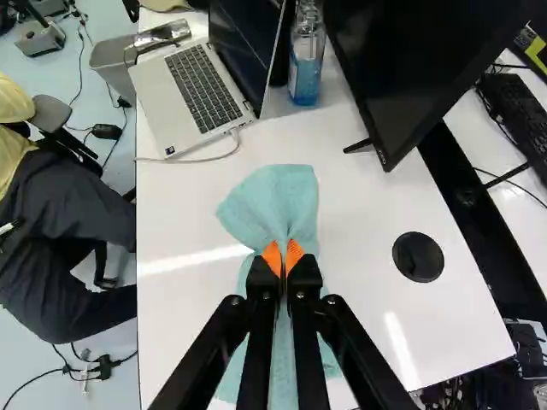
Question: The laptop at (195, 94) and the white tabletop at (175, 320): which is further from the camera? Answer in a sentence.
Answer: Measured from the camera, the farther of the laptop at (195, 94) and the white tabletop at (175, 320) is the laptop.

Question: I need the actual distance from the point at (365, 313) to the white tabletop at (175, 320), not the on-screen one. Answer in a sentence.
Answer: Going straight from the point at (365, 313) to the white tabletop at (175, 320) covers 12.5 inches.

Question: How far off is the point at (470, 220) from the point at (461, 251)? Answer in a sentence.
Answer: The segment joining the point at (461, 251) and the point at (470, 220) has a length of 3.4 inches.

Question: Along the viewing direction, how far away is the point at (461, 251)? Answer in a sentence.
Answer: The range from the camera to the point at (461, 251) is 14.5 inches.

Question: Let me know whether the point at (365, 313) is farther from the camera than 20 inches.
Answer: No

Question: how far away is the point at (470, 220) from the camera in this shot
Answer in a sentence.
Answer: The range from the camera to the point at (470, 220) is 16.1 inches.

